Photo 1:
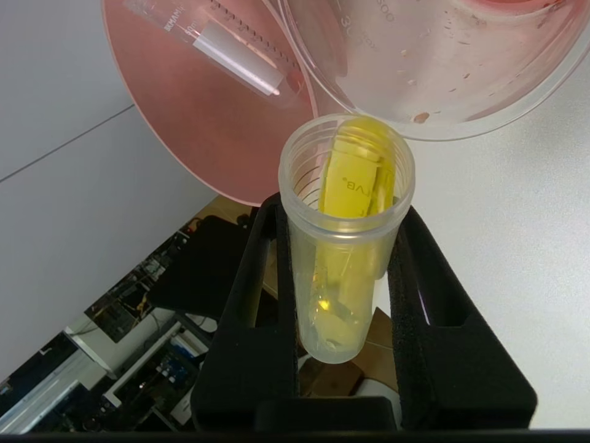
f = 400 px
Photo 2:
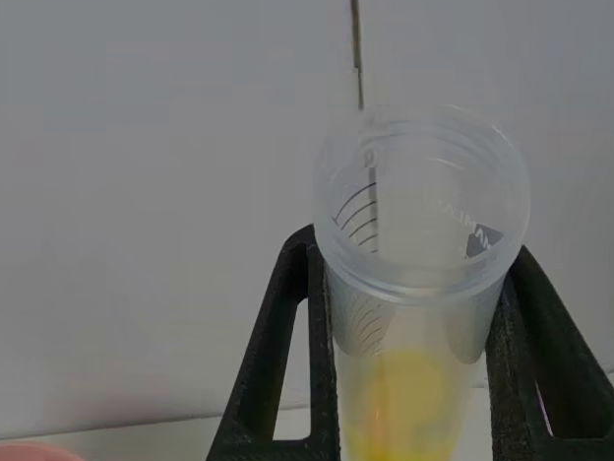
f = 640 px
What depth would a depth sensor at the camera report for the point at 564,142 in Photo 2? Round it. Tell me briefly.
34 cm.
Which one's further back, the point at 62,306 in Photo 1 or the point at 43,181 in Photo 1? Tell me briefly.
Looks like the point at 62,306 in Photo 1.
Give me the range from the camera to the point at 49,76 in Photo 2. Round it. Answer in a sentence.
Its depth is about 31 cm.
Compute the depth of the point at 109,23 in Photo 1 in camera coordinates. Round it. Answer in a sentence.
It's roughly 22 cm from the lens.
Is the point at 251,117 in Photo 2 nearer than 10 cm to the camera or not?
Nope.
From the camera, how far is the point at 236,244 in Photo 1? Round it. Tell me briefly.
Estimated at 138 cm.
